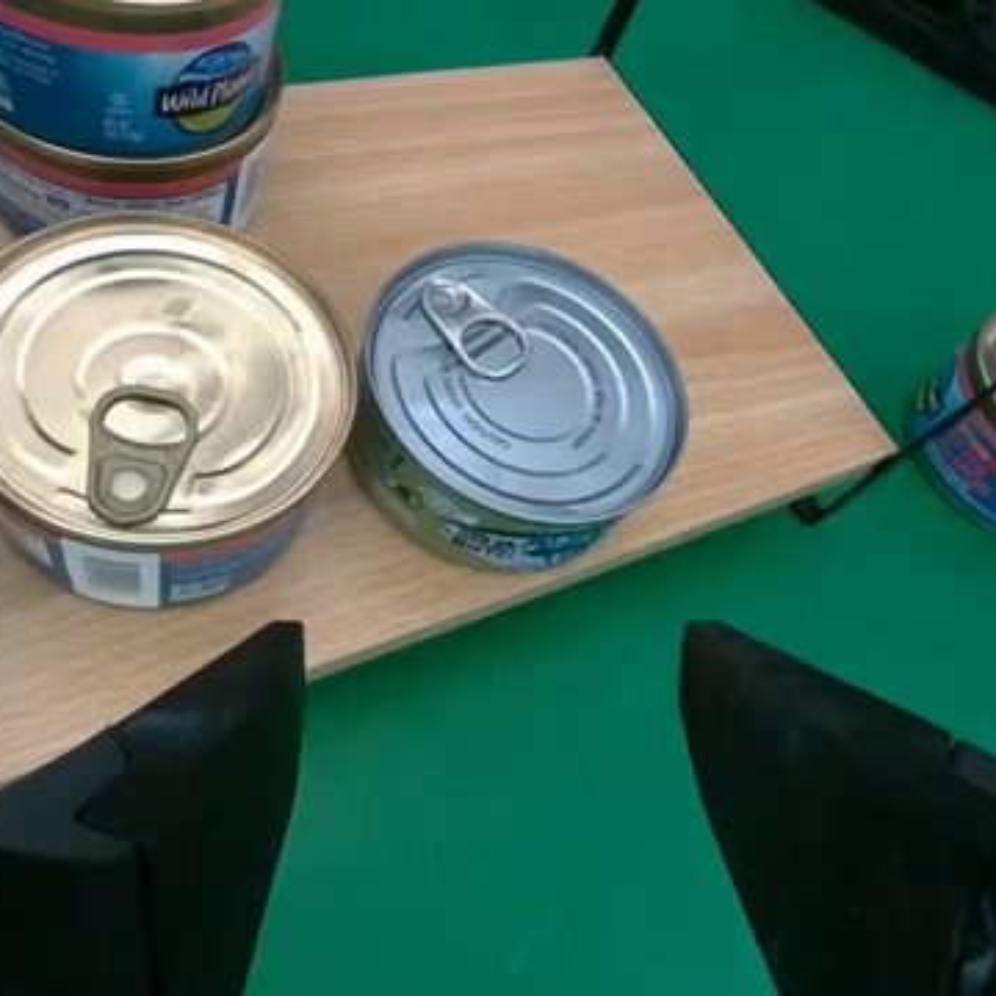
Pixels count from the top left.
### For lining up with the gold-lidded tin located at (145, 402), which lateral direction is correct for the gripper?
left

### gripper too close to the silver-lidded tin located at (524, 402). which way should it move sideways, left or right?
left

